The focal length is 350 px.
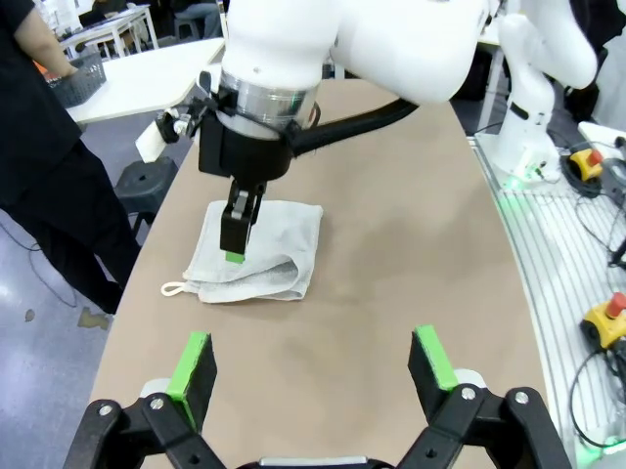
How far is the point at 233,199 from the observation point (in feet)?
1.118

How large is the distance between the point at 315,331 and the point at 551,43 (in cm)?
67.9

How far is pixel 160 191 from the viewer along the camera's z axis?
1.386m

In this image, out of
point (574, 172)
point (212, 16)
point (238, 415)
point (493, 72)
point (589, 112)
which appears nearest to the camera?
point (238, 415)

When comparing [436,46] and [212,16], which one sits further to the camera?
[212,16]

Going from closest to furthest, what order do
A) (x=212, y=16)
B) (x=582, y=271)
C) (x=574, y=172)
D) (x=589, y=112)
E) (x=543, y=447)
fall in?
(x=543, y=447)
(x=582, y=271)
(x=574, y=172)
(x=589, y=112)
(x=212, y=16)

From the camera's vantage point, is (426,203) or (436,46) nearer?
(436,46)

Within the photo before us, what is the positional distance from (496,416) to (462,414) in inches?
0.54

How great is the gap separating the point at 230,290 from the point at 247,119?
0.882 feet

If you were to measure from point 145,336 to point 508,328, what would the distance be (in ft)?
1.626

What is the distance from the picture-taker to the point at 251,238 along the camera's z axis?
54.3 cm

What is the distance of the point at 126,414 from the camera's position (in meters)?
0.083

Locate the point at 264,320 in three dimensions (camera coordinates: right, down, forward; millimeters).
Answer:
(-62, 104, 453)

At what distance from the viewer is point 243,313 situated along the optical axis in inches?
18.16

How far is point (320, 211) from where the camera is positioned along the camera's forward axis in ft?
1.866

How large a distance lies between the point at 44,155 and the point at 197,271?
548 mm

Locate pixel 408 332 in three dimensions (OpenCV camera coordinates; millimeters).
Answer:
(123, 117, 431)

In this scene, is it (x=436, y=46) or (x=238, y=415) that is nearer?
(x=436, y=46)

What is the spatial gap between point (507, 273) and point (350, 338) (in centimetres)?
26.0

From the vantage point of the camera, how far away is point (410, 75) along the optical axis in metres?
0.239

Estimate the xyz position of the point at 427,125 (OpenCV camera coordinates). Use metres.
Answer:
(0.259, -0.258, 0.735)

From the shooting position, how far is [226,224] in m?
0.340

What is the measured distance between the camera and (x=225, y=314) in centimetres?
46.1
